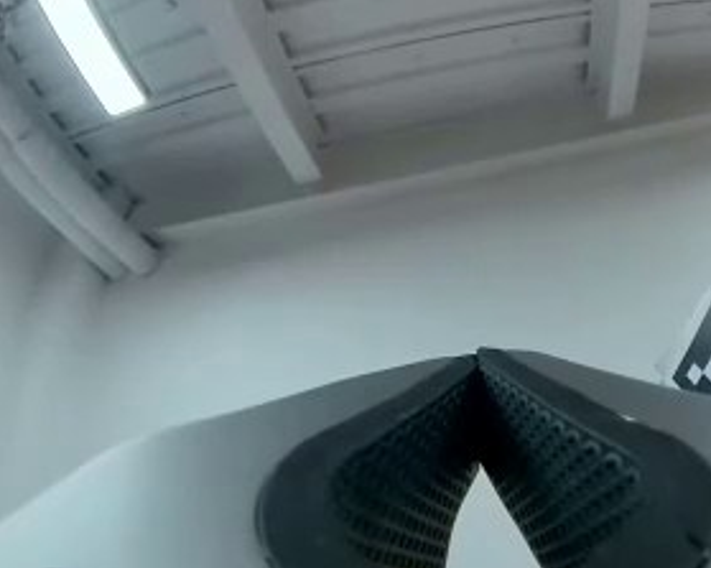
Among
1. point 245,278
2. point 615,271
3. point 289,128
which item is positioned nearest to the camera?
point 615,271

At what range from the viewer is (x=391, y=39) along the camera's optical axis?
1.46 meters

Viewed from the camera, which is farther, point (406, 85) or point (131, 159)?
point (131, 159)

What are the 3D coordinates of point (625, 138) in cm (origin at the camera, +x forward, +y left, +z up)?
(142.3, -127.0, 63.5)

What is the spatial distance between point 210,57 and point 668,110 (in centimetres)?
231.0

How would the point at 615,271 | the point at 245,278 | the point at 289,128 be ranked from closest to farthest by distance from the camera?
the point at 615,271, the point at 289,128, the point at 245,278

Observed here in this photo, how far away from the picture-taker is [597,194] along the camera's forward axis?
147.7 centimetres

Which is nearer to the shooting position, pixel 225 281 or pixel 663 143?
pixel 663 143

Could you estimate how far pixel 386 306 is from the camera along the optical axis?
1694 millimetres

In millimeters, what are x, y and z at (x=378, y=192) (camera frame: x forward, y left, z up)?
(1887, -102, 446)

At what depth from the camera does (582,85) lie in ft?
4.96

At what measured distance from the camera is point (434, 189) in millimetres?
1866

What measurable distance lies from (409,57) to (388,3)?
0.27m

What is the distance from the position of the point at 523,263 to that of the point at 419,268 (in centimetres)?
45.6

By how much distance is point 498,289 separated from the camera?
151.4 centimetres

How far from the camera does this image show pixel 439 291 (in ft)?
5.31

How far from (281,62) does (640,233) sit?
1753 mm

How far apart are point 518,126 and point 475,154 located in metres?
0.28

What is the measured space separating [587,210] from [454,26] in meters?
1.04

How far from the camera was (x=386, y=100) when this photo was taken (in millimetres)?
1736

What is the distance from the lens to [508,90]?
160.0 cm

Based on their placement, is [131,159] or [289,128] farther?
[131,159]

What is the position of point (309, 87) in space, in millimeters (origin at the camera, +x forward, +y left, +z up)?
(1721, 262, 910)
